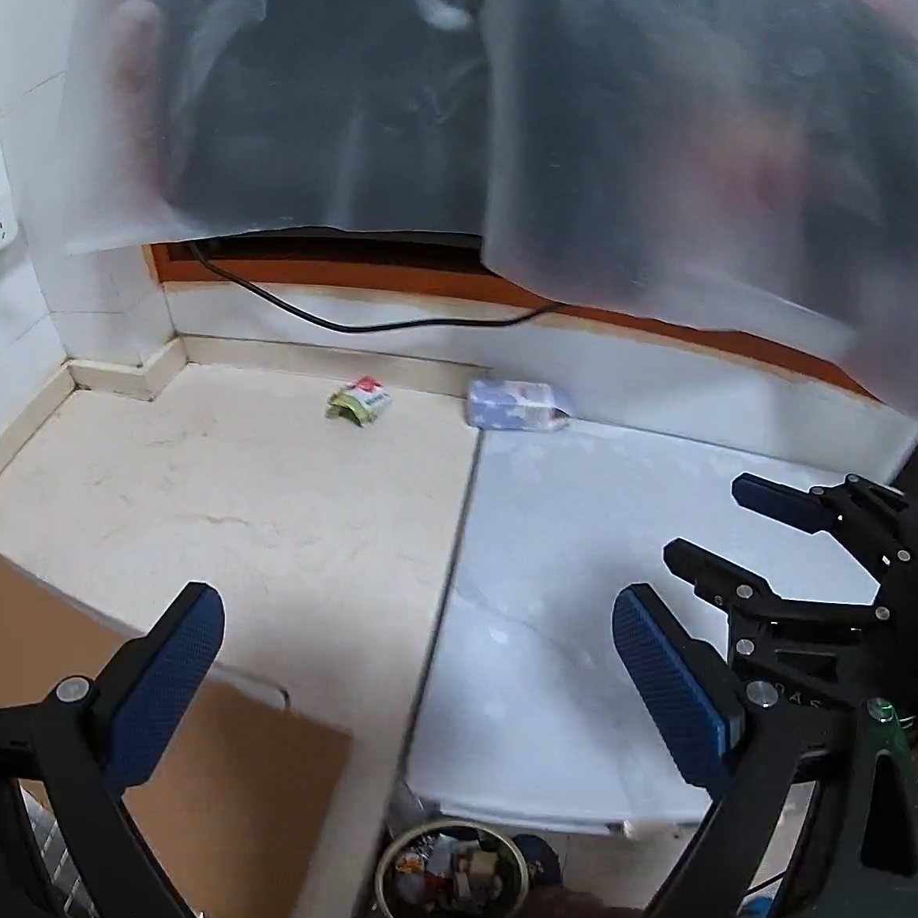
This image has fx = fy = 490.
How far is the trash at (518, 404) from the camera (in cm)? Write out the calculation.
Physical span ≈ 4.8 cm
Edges: (518, 429), (519, 381)
Span in the image = √((519 - 518)² + (429 - 381)²) = 48 px
Depth = focal length × physical span / span in the image = 490 × 4.8 / 48 = 49.0 cm
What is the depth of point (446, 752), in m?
0.267
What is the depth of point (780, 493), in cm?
18.2
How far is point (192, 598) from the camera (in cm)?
9.7
